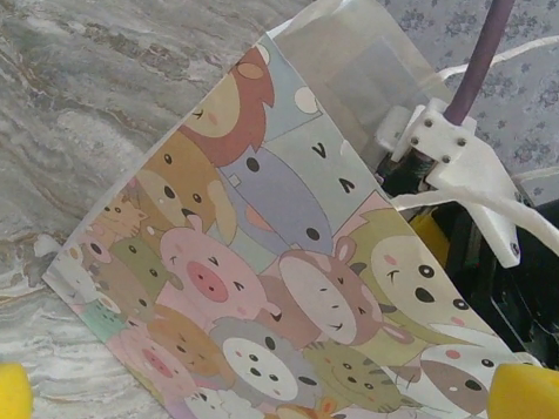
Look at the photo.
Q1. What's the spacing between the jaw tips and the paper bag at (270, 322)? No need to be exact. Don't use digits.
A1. fourteen centimetres

